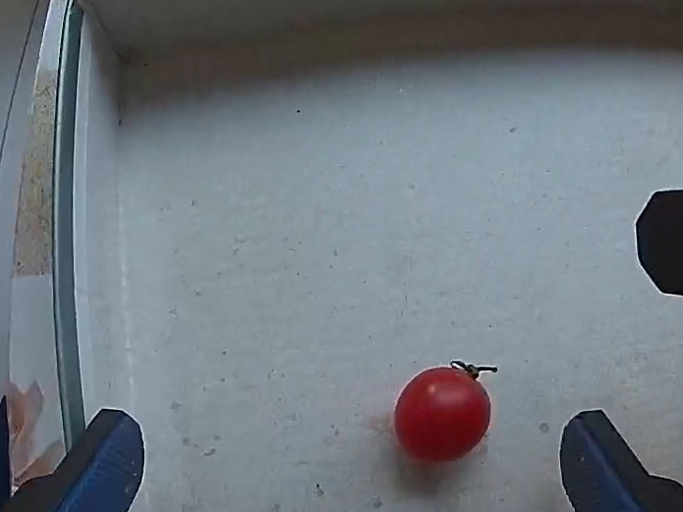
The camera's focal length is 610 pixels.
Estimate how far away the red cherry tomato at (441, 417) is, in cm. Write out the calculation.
Physical size ≈ 2.0 cm
Opposite edges: (439, 461), (445, 366)
Size in the image = sqrt((445 - 439)^2 + (461 - 366)^2) = 95 px
Distance from the camera = focal length * physical size / size in the image = 610 * 2.0 / 95 = 12.8 cm
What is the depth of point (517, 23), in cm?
15.7
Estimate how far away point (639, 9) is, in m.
0.158
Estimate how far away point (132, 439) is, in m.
0.106
